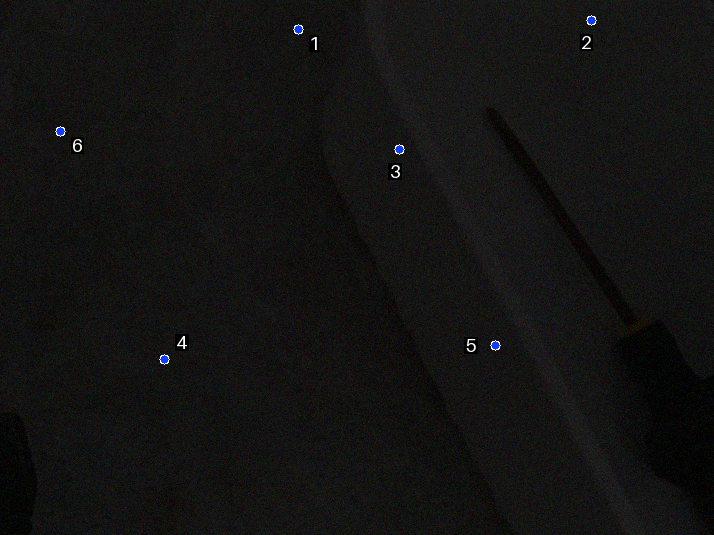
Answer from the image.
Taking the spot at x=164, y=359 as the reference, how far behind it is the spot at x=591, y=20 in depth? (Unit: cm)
The spot at x=591, y=20 is 8.3 cm farther back.
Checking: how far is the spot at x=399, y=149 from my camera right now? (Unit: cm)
It's about 18.5 cm away.
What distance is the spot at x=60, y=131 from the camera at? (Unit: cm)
20.7 cm.
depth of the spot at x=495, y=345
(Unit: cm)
Looks like 18.0 cm.
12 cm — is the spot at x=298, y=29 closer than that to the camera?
nope
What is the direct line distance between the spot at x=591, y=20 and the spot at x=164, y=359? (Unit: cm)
Straight line: 21.1 cm.
